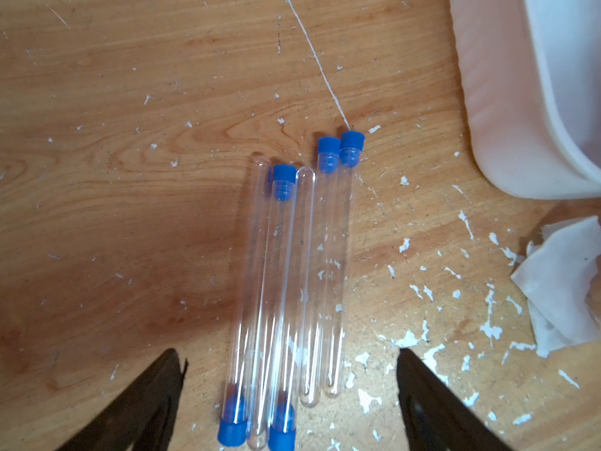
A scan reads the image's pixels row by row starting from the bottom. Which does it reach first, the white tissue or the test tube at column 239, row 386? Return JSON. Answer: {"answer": "the test tube"}
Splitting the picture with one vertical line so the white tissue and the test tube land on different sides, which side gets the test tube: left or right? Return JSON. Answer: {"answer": "left"}
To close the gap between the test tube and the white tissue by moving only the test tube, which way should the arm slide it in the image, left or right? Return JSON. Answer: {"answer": "right"}
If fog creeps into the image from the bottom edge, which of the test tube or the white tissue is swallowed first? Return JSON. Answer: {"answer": "the test tube"}
